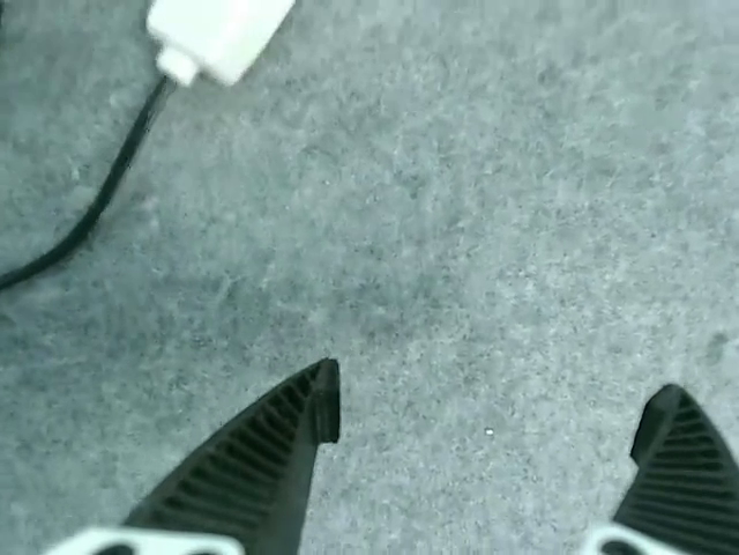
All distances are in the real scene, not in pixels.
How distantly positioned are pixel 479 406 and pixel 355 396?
0.042 meters

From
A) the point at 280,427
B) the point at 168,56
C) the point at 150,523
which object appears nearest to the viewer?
the point at 150,523

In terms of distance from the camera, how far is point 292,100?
17.3 cm

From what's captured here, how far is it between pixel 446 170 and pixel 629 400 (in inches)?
3.91

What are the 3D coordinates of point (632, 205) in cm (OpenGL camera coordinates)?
(8.2, 2.4, -17.2)

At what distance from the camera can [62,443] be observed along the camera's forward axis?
0.577 feet

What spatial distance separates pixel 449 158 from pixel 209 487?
12.4 cm

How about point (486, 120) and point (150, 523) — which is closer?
point (150, 523)

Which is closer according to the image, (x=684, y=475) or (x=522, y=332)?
(x=684, y=475)

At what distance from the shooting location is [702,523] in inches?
3.06

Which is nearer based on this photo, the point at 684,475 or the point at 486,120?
the point at 684,475

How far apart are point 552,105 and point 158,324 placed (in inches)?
5.87

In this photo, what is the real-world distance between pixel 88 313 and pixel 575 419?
0.167m

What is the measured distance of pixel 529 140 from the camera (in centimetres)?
17.2

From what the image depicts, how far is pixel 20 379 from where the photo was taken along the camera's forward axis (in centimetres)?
17.5

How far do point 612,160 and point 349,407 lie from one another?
0.120 m

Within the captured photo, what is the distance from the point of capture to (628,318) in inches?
6.86

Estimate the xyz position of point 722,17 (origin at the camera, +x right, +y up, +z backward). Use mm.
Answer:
(113, 87, -172)

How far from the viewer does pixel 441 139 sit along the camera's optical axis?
172 millimetres

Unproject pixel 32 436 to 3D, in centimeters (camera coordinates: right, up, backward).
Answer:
(-11.8, -5.3, -17.6)

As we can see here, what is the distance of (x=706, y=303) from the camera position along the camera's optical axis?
175mm

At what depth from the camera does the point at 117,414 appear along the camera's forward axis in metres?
0.175

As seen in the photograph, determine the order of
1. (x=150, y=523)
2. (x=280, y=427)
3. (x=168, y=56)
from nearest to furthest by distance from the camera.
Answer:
1. (x=150, y=523)
2. (x=280, y=427)
3. (x=168, y=56)
